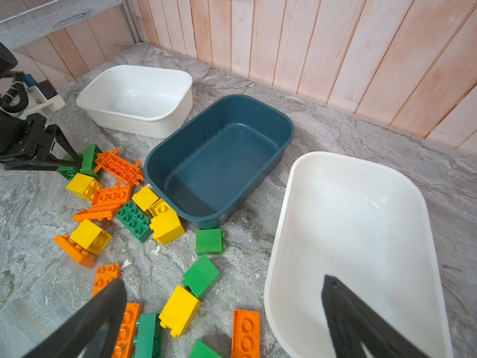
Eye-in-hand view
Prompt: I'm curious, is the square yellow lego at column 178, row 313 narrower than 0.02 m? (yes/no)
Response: No.

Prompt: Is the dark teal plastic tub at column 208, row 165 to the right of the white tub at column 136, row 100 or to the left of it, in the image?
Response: Right.

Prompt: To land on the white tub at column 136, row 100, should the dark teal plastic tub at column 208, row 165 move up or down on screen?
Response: Up.

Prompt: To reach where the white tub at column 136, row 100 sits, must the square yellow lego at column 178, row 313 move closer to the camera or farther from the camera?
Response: Farther.

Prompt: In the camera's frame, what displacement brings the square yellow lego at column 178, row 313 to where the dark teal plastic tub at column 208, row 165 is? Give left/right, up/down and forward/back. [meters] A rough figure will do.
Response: Right: 0.03 m, up: 0.17 m, forward: 0.15 m.

